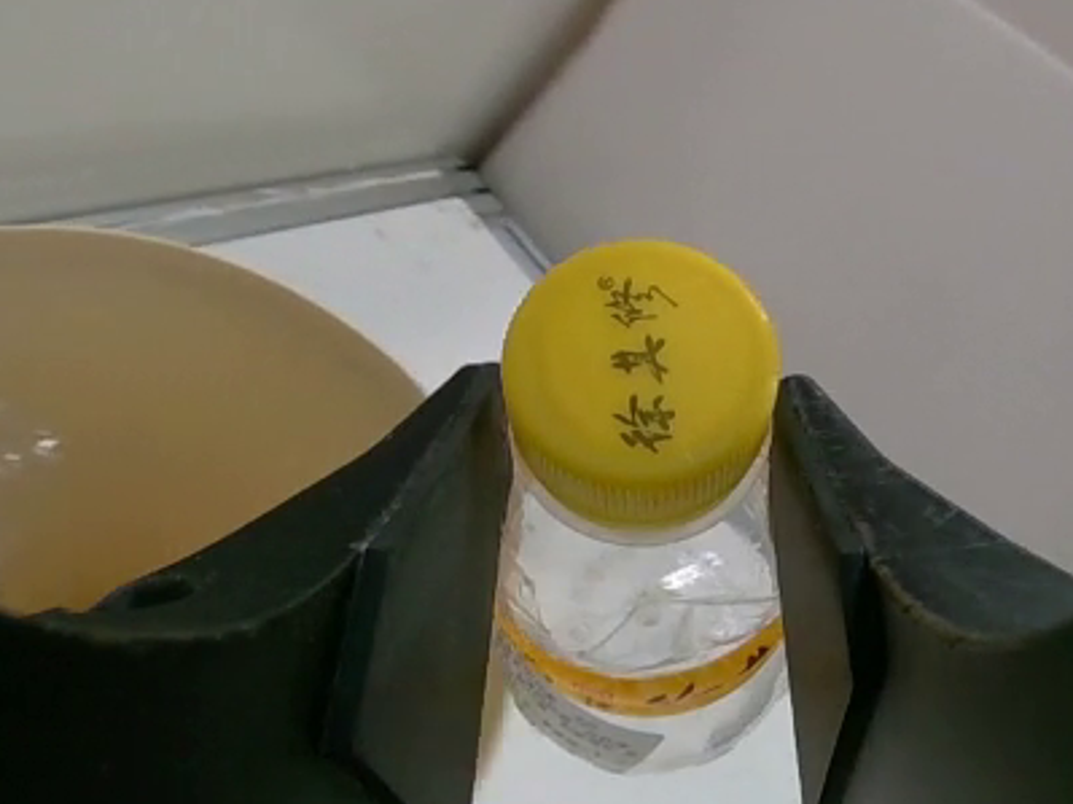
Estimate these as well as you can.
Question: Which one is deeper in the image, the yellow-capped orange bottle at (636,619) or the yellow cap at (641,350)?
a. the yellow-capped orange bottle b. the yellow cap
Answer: a

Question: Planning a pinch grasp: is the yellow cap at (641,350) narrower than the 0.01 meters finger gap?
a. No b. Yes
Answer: a

